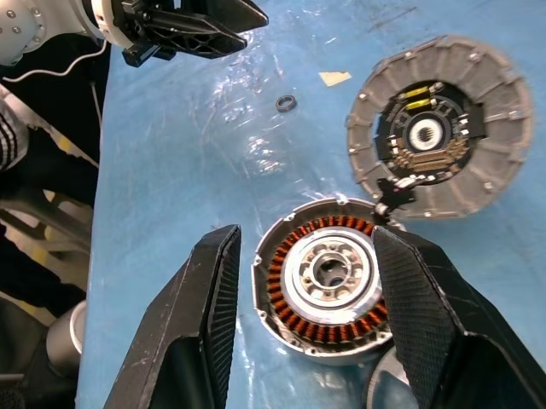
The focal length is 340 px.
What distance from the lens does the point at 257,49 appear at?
421 millimetres

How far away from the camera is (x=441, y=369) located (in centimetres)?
6.6

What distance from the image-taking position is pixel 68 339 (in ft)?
1.108

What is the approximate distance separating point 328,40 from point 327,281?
30.1 cm

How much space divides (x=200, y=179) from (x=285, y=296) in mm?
162

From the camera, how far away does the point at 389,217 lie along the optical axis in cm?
19.6

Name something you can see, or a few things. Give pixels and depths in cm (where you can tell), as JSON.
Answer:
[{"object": "housing", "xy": [328, 278], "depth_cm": 20.0}, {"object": "small black ring", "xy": [287, 102]}]

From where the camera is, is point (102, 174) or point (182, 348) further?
point (102, 174)

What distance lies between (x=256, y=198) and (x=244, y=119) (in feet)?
0.356

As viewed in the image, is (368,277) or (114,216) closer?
(368,277)

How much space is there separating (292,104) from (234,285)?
0.918ft

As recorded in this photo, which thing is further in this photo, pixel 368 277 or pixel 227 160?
pixel 227 160

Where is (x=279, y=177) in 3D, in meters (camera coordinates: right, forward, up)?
(0.010, 0.284, 0.024)

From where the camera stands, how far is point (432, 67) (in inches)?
6.79

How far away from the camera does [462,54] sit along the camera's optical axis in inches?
6.41

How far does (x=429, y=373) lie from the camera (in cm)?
7.1

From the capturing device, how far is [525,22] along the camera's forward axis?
0.299 metres

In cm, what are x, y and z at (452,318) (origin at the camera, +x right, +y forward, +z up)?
(3.5, 6.3, -2.1)
